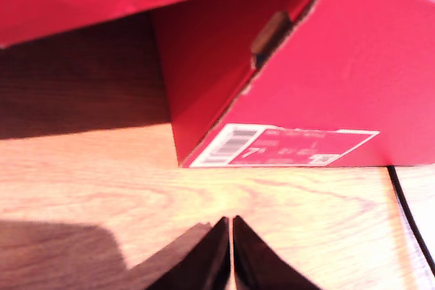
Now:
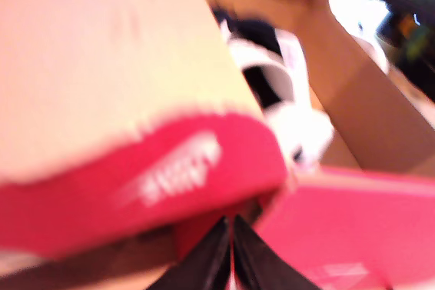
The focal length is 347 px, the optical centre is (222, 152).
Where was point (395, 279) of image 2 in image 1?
[401, 157]
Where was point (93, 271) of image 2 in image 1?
[77, 118]
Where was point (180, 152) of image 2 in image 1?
out of view
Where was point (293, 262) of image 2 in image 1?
[310, 116]
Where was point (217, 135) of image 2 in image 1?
out of view
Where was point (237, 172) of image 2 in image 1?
out of view
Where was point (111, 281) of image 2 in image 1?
[99, 131]
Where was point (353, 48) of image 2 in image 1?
out of view
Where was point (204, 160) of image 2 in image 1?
out of view
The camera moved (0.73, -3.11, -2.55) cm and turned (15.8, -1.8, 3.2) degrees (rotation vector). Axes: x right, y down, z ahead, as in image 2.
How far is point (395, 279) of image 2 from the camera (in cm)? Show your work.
Match in image 1: (401, 157)
Lens distortion: small
Corrected for the turn = (401, 157) rotated by (-15.8, 1.8, -3.2) degrees = (425, 245)
Shift in y = 245 − 279 = -34 px
Pixels from centre = 245 − 152 = 93 px
Depth = (focal length × move down − pixels from centre × move ahead) ÷ shift = (347 × (-3.11) − 93 × (-2.55)) ÷ (-34) = (-1079.17 − (-237.15)) ÷ (-34) = -842.02 ÷ (-34) = 24.8 cm
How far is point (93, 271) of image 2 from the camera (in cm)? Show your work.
Match in image 1: (77, 118)
Lens distortion: small
Corrected for the turn = (77, 118) rotated by (-15.8, 1.8, -3.2) degrees = (89, 222)
Shift in y = 222 − 271 = -49 px
Pixels from centre = 222 − 152 = 70 px
Depth = (focal length × move down − pixels from centre × move ahead) ÷ shift = (347 × (-3.11) − 70 × (-2.55)) ÷ (-49) = (-1079.17 − (-178.5)) ÷ (-49) = -900.67 ÷ (-49) = 18.4 cm
